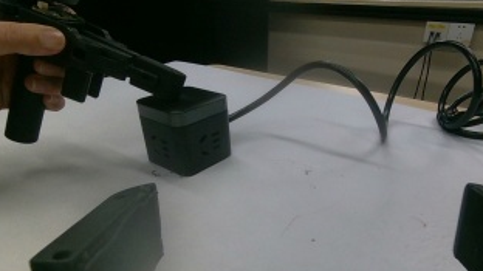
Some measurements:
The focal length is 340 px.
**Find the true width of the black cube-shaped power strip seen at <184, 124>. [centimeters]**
7.1 cm

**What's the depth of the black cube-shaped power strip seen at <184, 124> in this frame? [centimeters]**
26.0 cm

